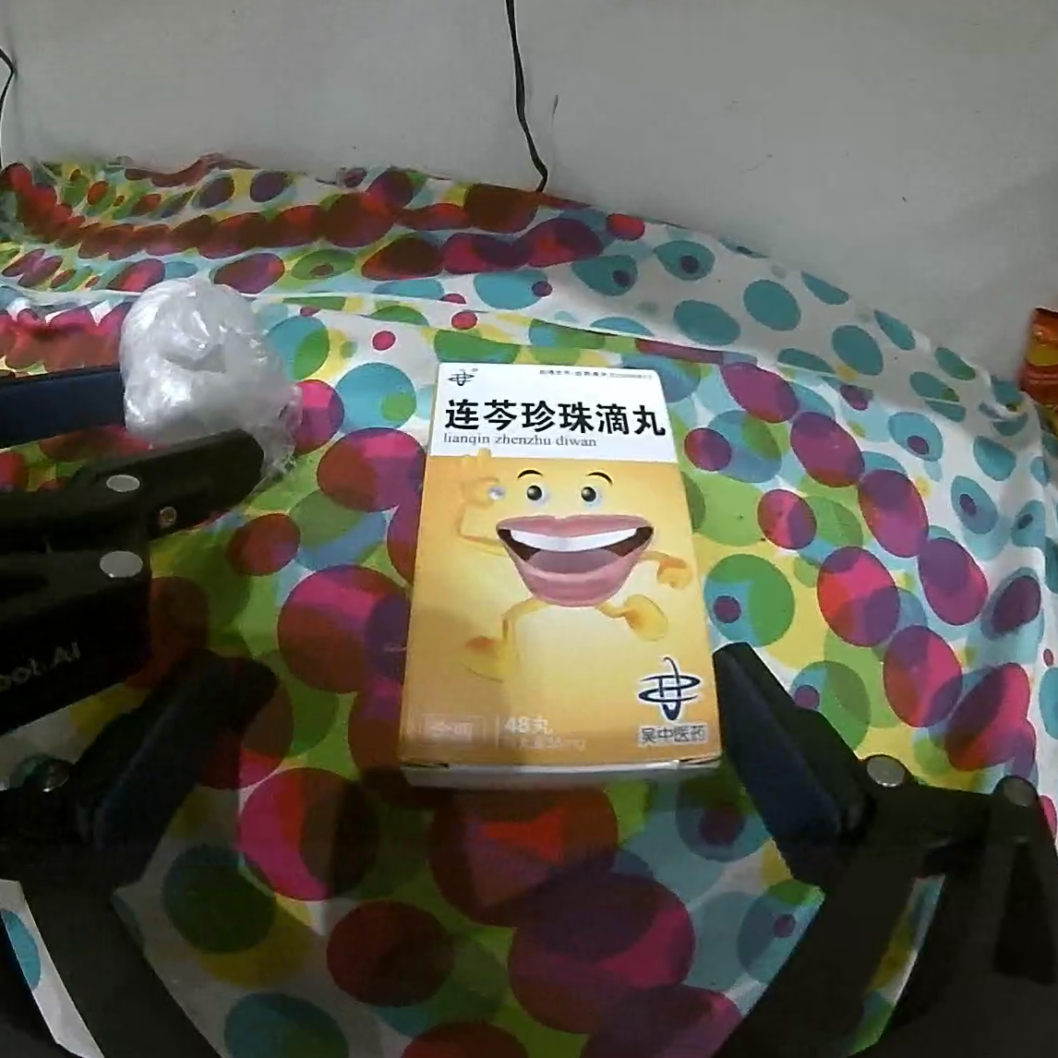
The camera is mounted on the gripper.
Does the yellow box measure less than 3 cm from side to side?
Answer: No
